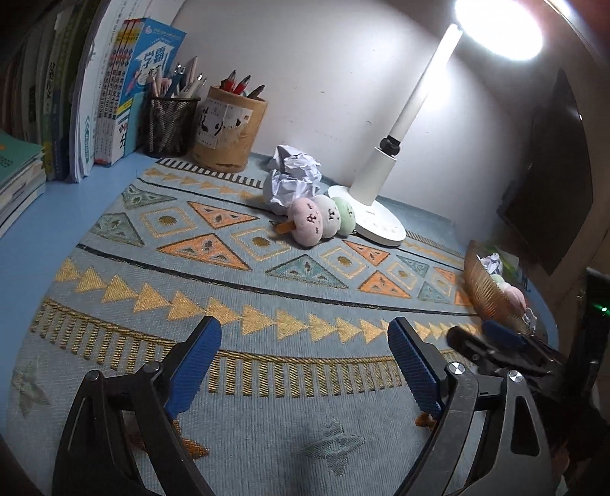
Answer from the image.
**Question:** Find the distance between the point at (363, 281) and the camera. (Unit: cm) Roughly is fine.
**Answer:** 26cm

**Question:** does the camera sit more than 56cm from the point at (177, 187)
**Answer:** No

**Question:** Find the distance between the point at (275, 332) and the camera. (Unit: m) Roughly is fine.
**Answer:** 0.16m

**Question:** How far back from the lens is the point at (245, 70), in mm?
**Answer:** 292mm

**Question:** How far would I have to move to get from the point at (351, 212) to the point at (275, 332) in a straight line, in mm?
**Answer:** 199mm

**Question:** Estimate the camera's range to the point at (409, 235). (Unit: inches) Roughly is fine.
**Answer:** 17in

